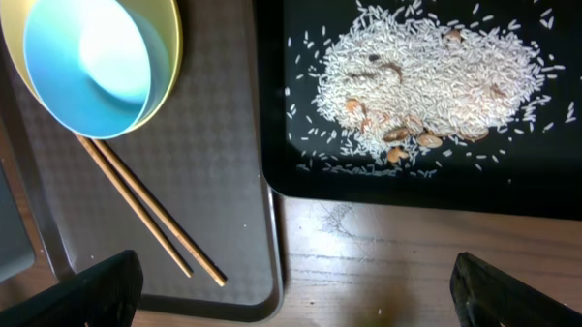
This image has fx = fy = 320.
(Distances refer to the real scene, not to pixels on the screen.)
* **range the spot at [97, 43] to the spot at [271, 175]:** 207 millimeters.
* **range the spot at [381, 193] to the spot at [351, 155]:** 42 millimeters.
* **range the spot at [495, 286] to the spot at [351, 282]:** 253 millimeters.
